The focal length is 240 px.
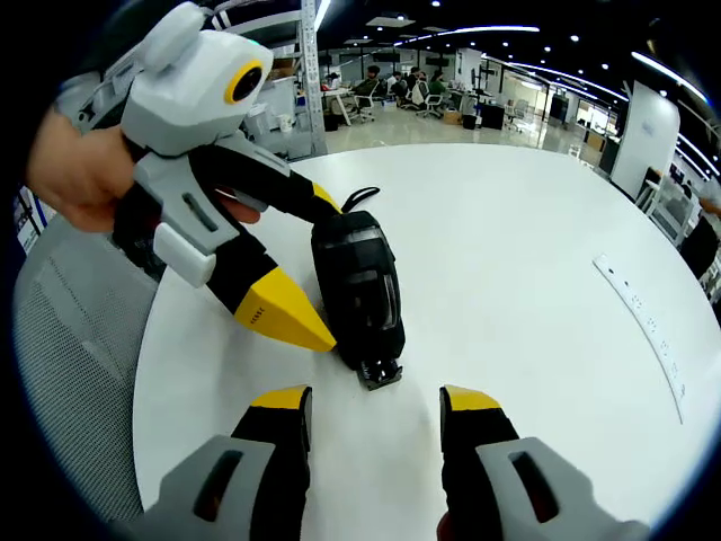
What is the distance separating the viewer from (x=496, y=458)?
0.153ft

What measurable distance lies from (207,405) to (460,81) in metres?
6.223

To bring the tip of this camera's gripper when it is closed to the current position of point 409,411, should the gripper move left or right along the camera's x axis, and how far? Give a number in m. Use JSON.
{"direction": "right", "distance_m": 0.022}

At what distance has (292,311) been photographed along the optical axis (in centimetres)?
9.5

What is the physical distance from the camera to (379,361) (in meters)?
0.150

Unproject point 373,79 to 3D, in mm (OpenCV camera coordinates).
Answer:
(72, -3903, 3547)

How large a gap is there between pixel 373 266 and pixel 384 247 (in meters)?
0.013

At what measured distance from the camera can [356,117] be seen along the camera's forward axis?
12.874ft

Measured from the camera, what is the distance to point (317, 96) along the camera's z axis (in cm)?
70.1

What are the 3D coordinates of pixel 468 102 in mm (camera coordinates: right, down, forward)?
(1968, -3504, 3553)

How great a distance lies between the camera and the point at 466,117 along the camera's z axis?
3.570 m

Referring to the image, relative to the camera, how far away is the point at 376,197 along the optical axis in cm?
32.0

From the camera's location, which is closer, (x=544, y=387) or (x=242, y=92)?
(x=242, y=92)

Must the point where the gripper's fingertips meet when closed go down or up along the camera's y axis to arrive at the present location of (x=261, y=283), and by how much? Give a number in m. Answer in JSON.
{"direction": "up", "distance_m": 0.059}

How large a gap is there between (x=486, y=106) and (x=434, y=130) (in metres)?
1.523

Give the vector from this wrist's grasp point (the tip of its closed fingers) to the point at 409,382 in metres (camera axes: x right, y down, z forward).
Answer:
(0.024, 0.012, 0.028)

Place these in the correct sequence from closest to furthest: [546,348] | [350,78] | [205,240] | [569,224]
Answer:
[205,240] → [546,348] → [569,224] → [350,78]

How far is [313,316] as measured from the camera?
0.106 metres

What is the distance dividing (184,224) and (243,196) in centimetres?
9.6

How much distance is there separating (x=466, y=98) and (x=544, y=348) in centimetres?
527.9

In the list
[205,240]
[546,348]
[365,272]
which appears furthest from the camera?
[546,348]

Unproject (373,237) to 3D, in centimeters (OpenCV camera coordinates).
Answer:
(0.2, -2.2, 13.2)

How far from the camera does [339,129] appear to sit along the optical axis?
3785mm

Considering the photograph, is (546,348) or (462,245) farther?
(462,245)

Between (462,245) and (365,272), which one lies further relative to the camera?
(462,245)

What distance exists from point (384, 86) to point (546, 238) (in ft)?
20.033

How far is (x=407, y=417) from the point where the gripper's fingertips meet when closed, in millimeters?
39
